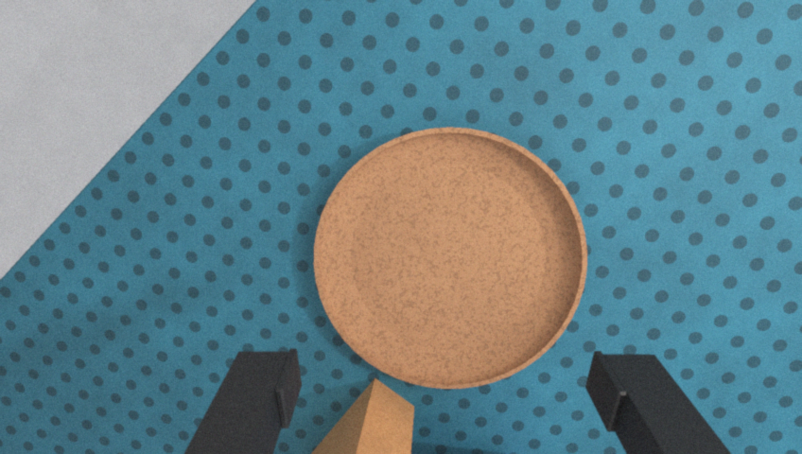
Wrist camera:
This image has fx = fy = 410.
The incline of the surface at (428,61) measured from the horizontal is 0 deg.
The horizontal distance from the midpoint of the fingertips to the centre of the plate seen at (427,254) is 15mm.
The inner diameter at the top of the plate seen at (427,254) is 156mm.
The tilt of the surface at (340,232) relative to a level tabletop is 21 deg.
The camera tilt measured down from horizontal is 77 deg.
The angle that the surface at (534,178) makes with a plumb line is 61 deg.
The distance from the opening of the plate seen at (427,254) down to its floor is 12mm.
